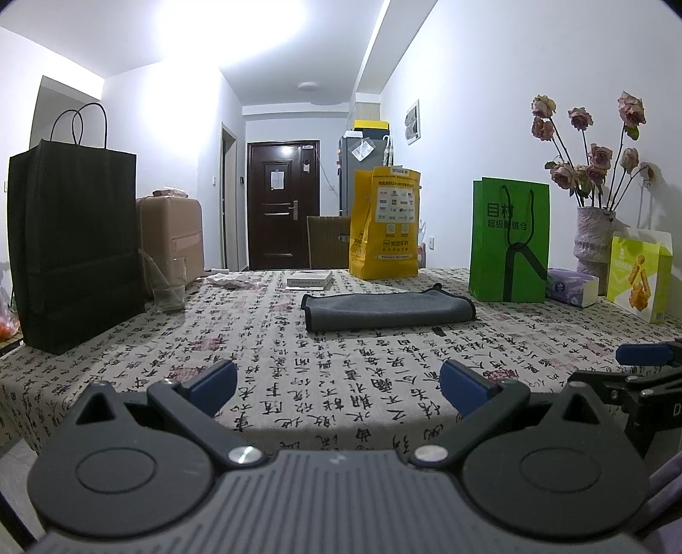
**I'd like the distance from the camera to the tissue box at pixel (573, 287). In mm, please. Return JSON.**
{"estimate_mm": 576}

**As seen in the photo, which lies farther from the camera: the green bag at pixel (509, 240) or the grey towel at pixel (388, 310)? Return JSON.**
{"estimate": "green bag"}

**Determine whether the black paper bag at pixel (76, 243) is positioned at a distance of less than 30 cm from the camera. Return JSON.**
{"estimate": false}

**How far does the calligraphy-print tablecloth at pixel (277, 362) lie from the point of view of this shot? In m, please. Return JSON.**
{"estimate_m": 0.38}

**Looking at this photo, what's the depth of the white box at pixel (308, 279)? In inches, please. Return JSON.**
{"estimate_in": 30}

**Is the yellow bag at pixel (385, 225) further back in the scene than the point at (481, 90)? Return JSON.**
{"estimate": false}

